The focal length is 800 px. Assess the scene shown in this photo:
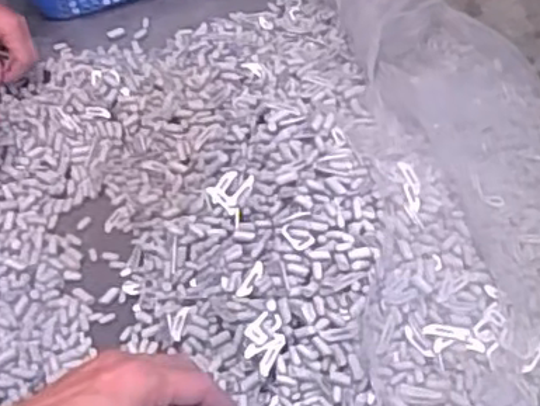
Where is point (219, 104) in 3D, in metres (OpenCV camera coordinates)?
(-0.050, -0.100, 0.806)

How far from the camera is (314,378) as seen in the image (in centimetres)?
66.4

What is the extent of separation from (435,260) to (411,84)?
0.19 m

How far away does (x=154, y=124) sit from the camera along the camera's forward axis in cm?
84.7

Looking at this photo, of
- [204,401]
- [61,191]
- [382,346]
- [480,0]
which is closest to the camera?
[204,401]

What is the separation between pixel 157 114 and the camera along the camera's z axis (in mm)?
850

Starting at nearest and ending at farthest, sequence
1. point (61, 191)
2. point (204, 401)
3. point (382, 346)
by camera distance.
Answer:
1. point (204, 401)
2. point (382, 346)
3. point (61, 191)

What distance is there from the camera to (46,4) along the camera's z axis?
101.0 cm

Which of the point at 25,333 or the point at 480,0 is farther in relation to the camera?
the point at 480,0

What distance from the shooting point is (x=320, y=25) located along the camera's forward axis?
0.93 m

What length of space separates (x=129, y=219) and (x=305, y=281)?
0.23 meters

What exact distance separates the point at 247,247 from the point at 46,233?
230mm

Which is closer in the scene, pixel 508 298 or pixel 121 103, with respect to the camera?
pixel 508 298

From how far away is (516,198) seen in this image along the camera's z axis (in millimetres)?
763

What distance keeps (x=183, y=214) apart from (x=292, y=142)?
12.7cm

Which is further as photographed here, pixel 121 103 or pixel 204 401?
pixel 121 103

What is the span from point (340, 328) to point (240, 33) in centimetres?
40.9

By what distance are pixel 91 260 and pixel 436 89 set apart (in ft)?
1.27

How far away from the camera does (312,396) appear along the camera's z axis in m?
0.67

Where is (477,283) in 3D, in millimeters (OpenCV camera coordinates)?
(186, 71, 701)

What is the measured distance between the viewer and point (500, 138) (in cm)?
80.3

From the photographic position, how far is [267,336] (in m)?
0.67

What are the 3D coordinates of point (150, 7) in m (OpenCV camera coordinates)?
(-0.148, -0.246, 1.007)
